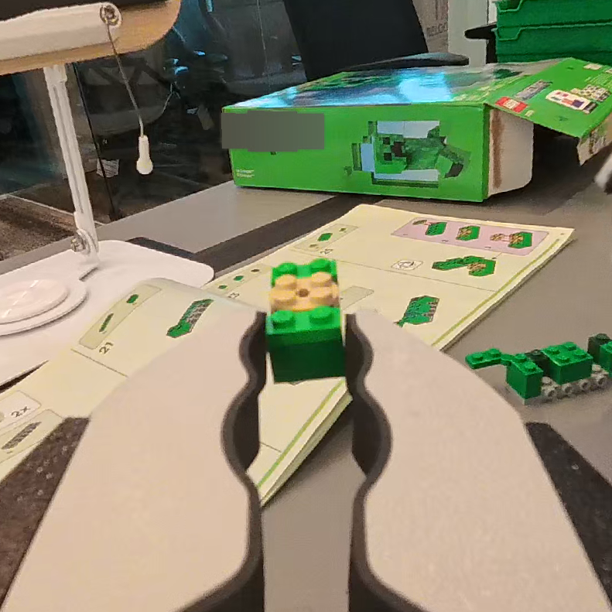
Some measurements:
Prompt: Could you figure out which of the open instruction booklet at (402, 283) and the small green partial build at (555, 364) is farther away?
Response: the open instruction booklet

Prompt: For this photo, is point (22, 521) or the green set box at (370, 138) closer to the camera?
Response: point (22, 521)

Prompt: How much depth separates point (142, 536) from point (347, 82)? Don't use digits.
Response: six hundred millimetres

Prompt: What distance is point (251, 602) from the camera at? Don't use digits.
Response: seventy-one millimetres

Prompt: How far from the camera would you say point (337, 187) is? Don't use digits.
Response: five hundred seventy-six millimetres

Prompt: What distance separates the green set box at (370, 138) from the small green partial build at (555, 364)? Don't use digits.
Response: three hundred twenty millimetres

